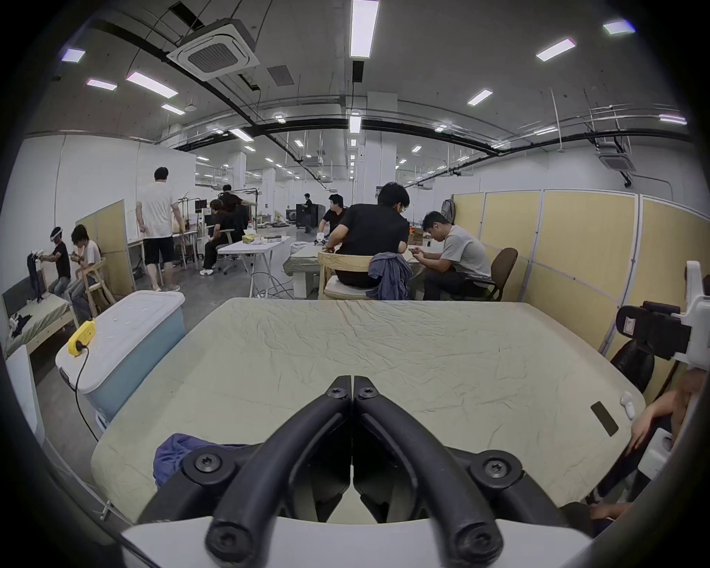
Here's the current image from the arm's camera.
Estimate how far from the lens point x=360, y=281 is.
Roughly 1.39 meters
is point x=301, y=172 closer than 10 meters to the camera
Yes
What's the camera's distance to point x=308, y=167?
Roughly 6.66 meters
Quick one: depth of point x=387, y=240?
Roughly 1.30 meters
how much behind point x=412, y=266 is point x=275, y=134
Roughly 3.54 meters
Where along the depth axis is point x=500, y=160, counting from the camera?
Roughly 5.52 meters
How far do you reckon point x=500, y=160 is from point x=360, y=281?
Roughly 8.03 meters
